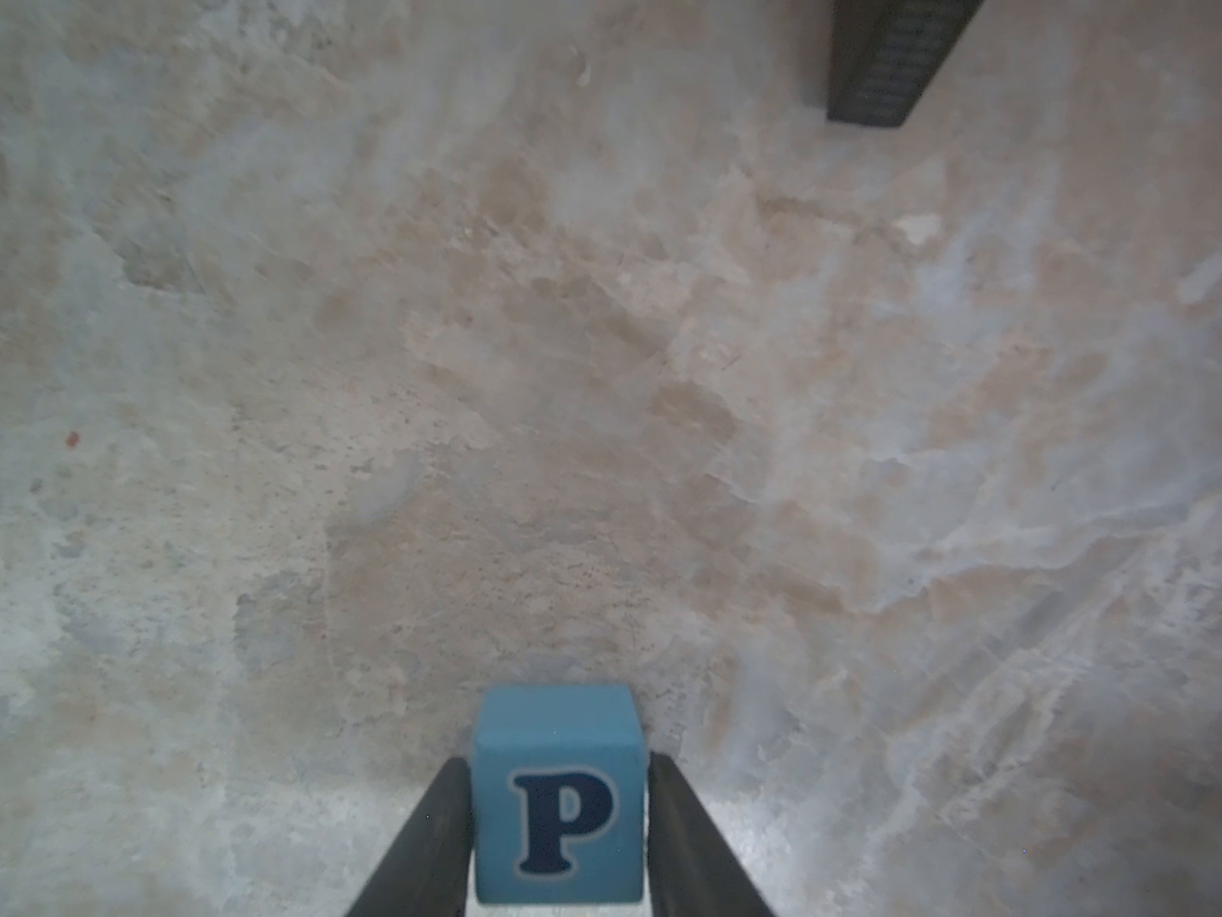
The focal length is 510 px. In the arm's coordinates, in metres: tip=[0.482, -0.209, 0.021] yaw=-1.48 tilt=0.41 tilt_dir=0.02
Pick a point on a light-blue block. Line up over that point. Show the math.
Light-blue block: at (561, 759)
Going straight down, the gripper lands at: (564, 773)
Offset right in the image: about -0.001 m
Offset up in the image: about 0.010 m
Image right, in the arm's axes = (cos(yaw), sin(yaw)) = (cos(-1.48), sin(-1.48)) = (0.091, -0.996)
Image up, in the arm's axes = (-sin(yaw), cos(yaw)) = (0.996, 0.091)
Move = offset right * image right + offset up * image up = -0.001 * (0.091, -0.996) + 0.010 * (0.996, 0.091) = (0.010, 0.002) m
Goal = tip + move = (0.482, -0.209) + (0.010, 0.002) = (0.492, -0.207) m
Distance to move = sqrt(0.010^2 + 0.002^2) = 0.010 m
Lined up before the move (within 0.02 m)? 0.010 < 0.02, so yes
